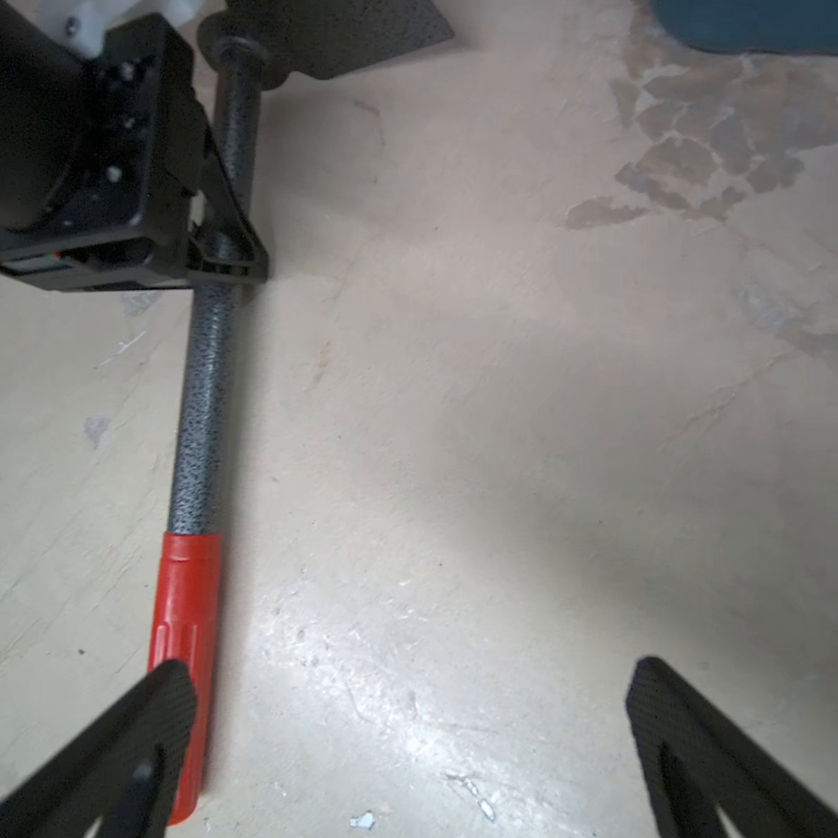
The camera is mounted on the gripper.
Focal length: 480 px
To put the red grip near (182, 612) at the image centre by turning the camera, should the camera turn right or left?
Left
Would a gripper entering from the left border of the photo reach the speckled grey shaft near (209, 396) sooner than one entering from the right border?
Yes
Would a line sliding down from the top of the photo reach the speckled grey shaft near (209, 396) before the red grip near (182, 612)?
Yes
